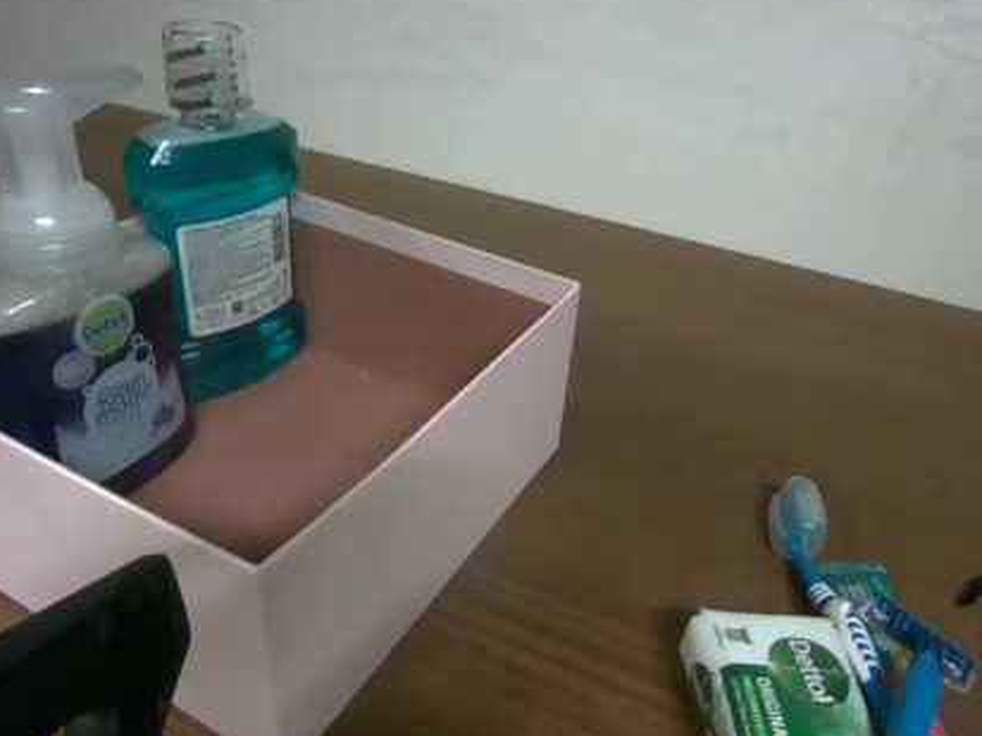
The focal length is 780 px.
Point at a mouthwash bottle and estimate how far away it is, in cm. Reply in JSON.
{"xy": [210, 163], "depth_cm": 32.5}
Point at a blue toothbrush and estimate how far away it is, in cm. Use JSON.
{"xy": [797, 515], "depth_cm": 33.0}
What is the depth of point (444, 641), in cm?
27.9
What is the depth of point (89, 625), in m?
0.07
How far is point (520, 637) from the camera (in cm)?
28.4
